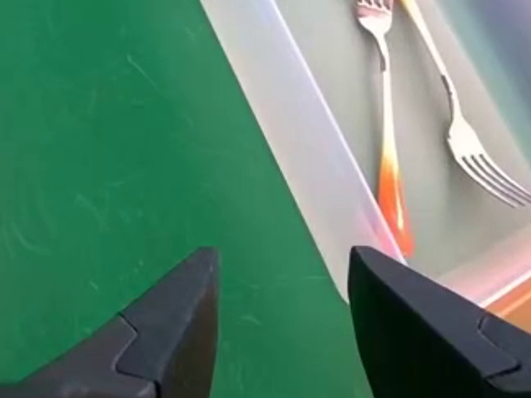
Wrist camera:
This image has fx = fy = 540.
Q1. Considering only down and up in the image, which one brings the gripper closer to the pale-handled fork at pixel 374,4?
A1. up

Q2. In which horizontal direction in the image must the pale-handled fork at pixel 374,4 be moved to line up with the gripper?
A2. left

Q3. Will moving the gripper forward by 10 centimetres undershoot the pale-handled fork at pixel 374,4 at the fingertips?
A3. yes

